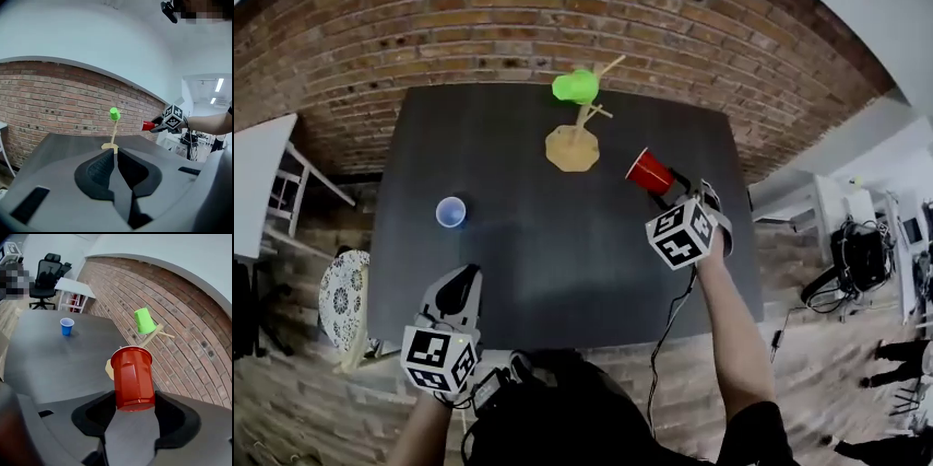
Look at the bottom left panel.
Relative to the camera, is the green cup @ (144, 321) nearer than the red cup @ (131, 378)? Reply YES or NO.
NO.

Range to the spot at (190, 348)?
33.8cm.

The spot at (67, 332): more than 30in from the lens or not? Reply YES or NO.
NO.

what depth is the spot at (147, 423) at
29.3cm.

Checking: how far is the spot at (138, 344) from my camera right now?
63.9cm.

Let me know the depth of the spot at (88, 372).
37.3cm.

